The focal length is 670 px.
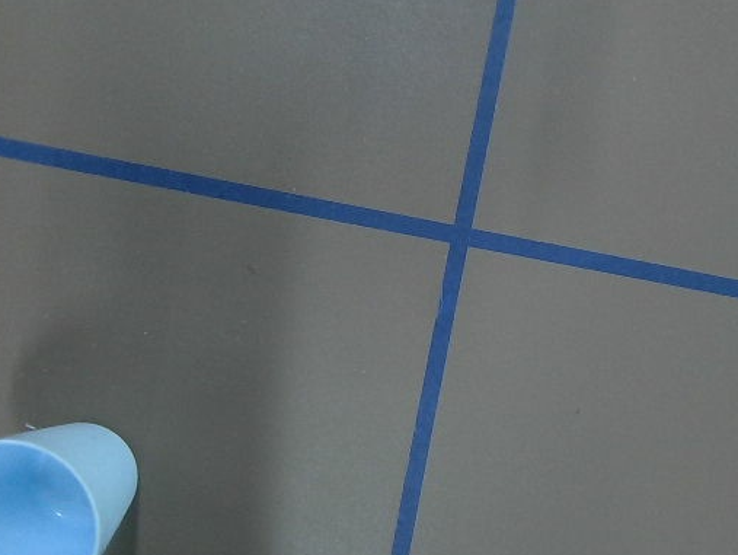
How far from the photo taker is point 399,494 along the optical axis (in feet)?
1.19

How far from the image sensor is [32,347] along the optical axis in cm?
36.0

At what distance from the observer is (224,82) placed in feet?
1.18

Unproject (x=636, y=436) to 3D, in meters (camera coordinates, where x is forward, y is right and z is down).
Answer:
(0.365, 0.149, 0.088)

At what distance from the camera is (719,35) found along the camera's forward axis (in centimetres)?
36.3

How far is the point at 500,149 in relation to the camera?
0.36 meters

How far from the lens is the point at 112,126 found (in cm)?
35.9

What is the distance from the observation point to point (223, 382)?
362mm

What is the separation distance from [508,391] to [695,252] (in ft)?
0.42

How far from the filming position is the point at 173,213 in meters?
0.36

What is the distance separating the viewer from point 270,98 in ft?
1.18

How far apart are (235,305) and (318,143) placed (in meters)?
0.10

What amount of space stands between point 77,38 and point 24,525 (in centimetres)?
24.5

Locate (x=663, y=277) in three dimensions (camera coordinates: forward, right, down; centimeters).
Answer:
(36.5, 16.3, 0.0)

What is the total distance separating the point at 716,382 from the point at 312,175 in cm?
25.1

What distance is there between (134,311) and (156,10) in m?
0.16

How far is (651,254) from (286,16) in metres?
0.23

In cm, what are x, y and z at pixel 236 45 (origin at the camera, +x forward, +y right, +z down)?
(36.0, -6.9, -12.2)
